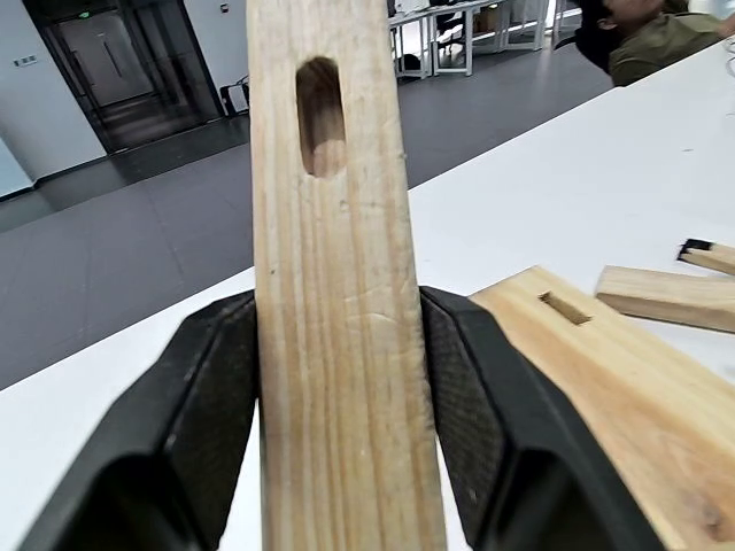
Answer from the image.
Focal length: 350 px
(1) distance camera the surface at x=280, y=294
Solution: 3.3 inches
(2) What is the distance between the camera and the surface at x=412, y=512?
Solution: 2.9 inches
(3) Report the depth value at the surface at x=270, y=157.
Solution: 3.5 inches
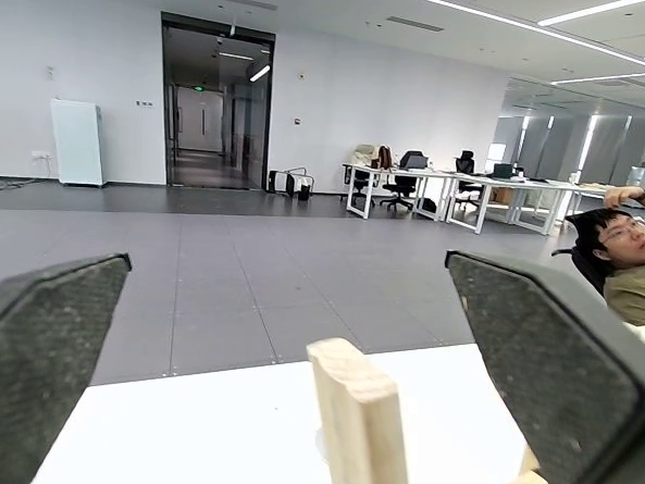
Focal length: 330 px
(4) distance camera the surface at x=268, y=314
Solution: 81.1 inches
(5) What is the distance between the camera and the surface at x=533, y=364?
Solution: 2.5 inches
(6) Report the depth value at the surface at x=92, y=277.
Solution: 3.1 inches
